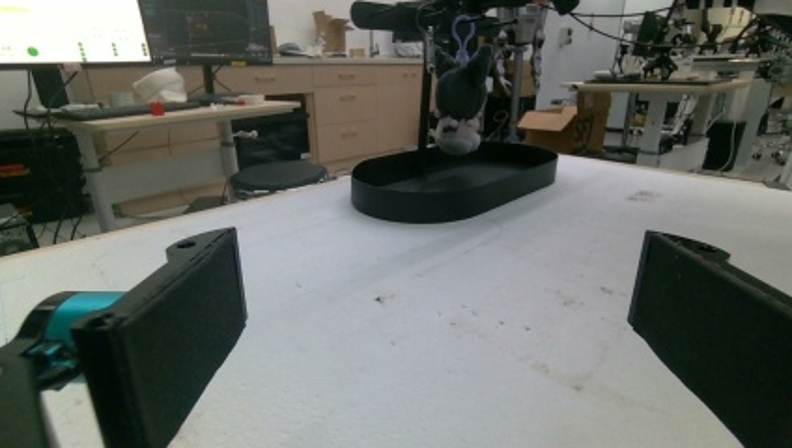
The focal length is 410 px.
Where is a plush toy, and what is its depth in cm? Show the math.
Position in the image: (460, 94)
Endpoints: (461, 154), (463, 62)
Apparent span = sqrt((463 - 461)^2 + (154 - 62)^2) = 92 px
Actual span: about 10.7 cm
Depth = focal length * actual span / apparent span = 410 * 10.7 / 92 = 47.7 cm
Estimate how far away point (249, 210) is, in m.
0.415
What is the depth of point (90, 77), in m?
1.880
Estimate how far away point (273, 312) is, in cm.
24.1
